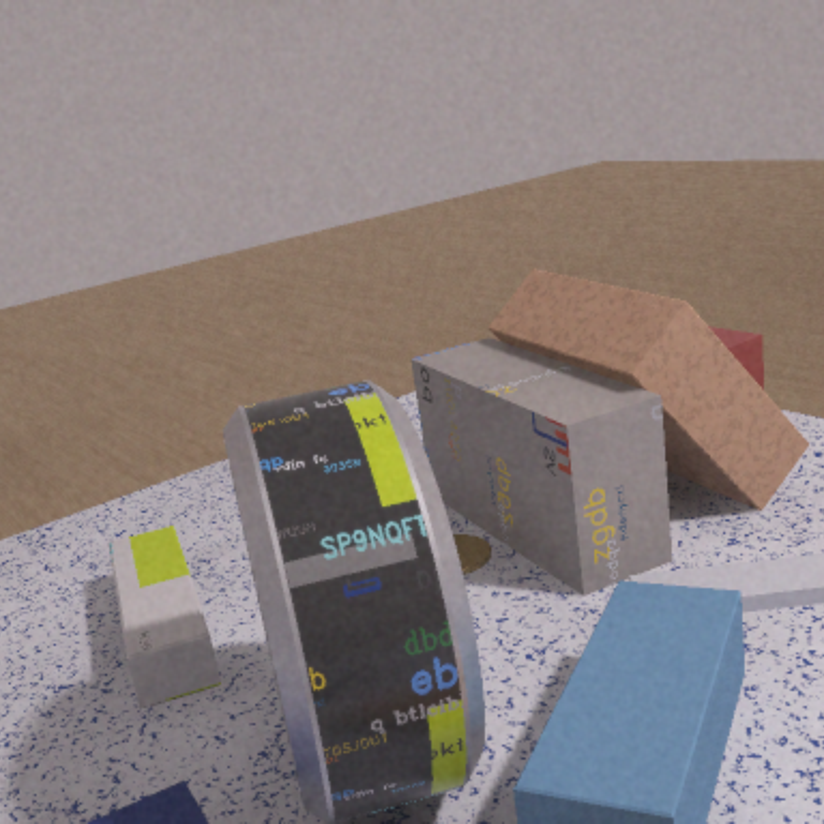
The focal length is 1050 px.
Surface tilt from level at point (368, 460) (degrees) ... 31°
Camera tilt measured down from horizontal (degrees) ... 19°
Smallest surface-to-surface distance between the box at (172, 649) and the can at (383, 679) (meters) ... 0.021 meters
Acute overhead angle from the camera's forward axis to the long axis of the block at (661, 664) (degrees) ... 27°
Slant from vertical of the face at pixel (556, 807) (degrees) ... 1°
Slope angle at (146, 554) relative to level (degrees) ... 0°
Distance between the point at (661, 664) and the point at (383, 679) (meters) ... 0.067 meters
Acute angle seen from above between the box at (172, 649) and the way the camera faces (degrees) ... 16°
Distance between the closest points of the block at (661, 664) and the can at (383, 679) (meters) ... 0.009 meters
